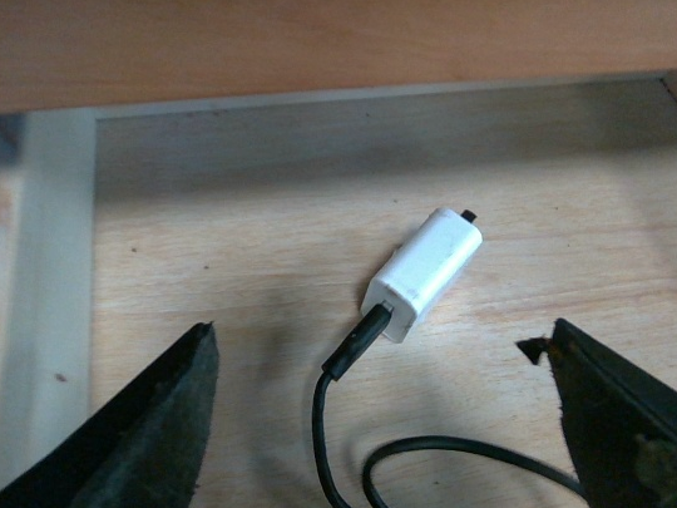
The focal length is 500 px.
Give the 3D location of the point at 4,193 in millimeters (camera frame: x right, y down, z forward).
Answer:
(-101, -18, 147)

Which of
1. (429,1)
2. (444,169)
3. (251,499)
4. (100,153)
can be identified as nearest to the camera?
(429,1)

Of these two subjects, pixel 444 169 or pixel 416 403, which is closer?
pixel 416 403

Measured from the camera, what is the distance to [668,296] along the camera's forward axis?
0.808 ft

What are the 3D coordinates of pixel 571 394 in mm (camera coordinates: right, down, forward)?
(42, 25, 92)

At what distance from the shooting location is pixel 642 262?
10.04 inches

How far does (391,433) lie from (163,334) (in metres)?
0.102

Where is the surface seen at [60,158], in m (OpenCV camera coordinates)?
(-0.105, -0.036, 0.184)

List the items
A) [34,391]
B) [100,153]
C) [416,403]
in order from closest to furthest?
1. [34,391]
2. [416,403]
3. [100,153]

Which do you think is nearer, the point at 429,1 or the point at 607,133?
the point at 429,1

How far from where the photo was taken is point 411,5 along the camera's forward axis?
0.356 feet

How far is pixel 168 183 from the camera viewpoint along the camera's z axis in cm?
23.7

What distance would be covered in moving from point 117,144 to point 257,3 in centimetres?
16.9

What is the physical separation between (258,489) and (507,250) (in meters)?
0.159

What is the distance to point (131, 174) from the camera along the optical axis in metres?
0.235

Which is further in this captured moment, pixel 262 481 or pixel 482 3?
pixel 262 481

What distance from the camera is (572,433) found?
0.302ft

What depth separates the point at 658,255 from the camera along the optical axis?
25.8 centimetres

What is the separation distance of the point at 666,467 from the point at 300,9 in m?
0.102

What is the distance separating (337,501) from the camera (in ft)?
0.587

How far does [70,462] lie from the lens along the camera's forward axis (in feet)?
0.210

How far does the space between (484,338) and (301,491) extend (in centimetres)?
10.3

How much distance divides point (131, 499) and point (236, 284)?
0.158 m
